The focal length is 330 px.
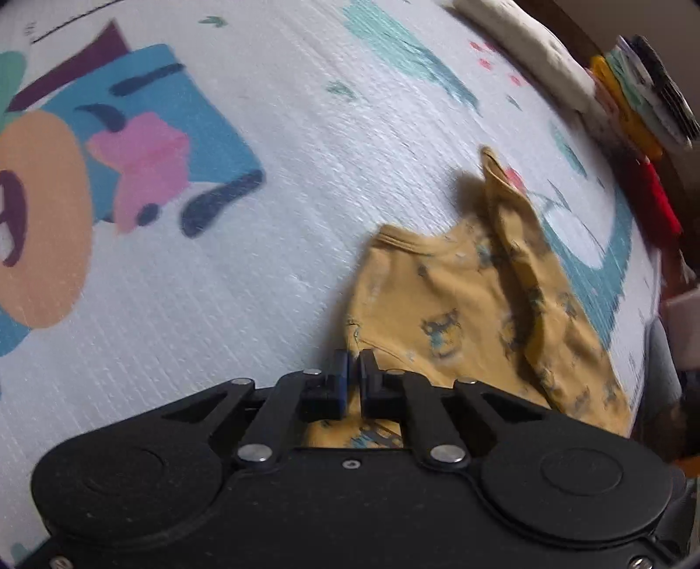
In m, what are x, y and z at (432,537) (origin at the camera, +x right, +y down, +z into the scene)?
(0.014, 0.042, 0.040)

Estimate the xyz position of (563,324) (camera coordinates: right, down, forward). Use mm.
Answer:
(183, 34, 234)

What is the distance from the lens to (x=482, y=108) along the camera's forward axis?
303 mm

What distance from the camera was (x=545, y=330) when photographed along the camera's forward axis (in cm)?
21.7

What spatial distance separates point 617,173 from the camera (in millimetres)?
467

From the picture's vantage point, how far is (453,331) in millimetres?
202

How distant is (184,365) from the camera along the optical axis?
143 millimetres

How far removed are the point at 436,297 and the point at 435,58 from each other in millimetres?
292

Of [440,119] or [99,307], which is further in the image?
[440,119]

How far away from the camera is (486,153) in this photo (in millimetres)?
232

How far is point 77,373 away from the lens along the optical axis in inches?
4.66

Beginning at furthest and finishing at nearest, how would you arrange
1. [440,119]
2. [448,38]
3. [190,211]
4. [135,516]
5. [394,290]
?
[448,38]
[440,119]
[394,290]
[190,211]
[135,516]

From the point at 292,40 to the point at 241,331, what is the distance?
0.824 ft

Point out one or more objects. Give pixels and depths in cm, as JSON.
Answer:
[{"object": "cream cushion", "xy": [525, 47], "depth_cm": 37.6}]

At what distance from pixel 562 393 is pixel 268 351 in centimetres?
23.8

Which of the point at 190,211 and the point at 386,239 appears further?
the point at 386,239

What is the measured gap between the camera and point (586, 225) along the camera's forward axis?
0.331 metres

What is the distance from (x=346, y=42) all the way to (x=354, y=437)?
32.8 centimetres
